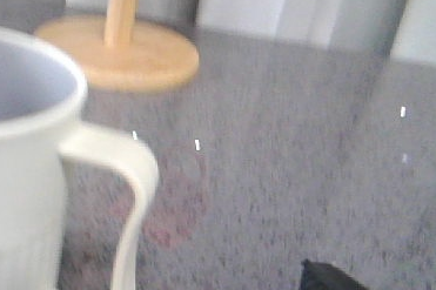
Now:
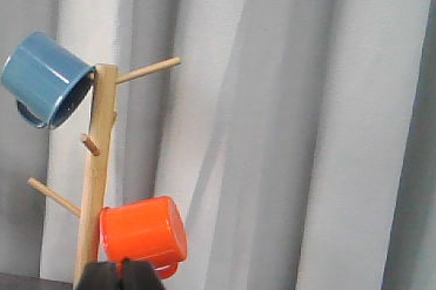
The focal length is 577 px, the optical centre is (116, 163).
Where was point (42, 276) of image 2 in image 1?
[69, 4]
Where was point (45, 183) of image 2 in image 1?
out of view
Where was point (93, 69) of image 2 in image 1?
out of view
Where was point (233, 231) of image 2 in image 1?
out of view
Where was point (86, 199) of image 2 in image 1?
out of view
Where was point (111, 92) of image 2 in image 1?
out of view
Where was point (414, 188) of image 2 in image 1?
out of view
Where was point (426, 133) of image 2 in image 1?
out of view
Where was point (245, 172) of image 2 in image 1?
out of view
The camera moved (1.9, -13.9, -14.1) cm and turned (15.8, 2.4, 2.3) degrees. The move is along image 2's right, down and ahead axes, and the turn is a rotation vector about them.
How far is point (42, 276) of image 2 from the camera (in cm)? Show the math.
In image 1: (69, 4)
Lens distortion: small
Without the rotation = (69, 4) rotated by (-15.8, -2.4, -2.3) degrees = (44, 169)
Shift in y = 169 - 276 = -107 px
Pixels from centre = 169 - 163 = 6 px
Depth = (focal length × move down - pixels from centre × move ahead) / shift = (577 × (-13.9) - 6 × (-14.1)) / (-107) = (-8020.3 - (-84.6)) / (-107) = -7935.7 / (-107) = 74.2 cm
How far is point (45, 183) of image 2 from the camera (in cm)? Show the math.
In image 1: out of view, so can't triangulate
Estimated depth ≈ 73.7 cm
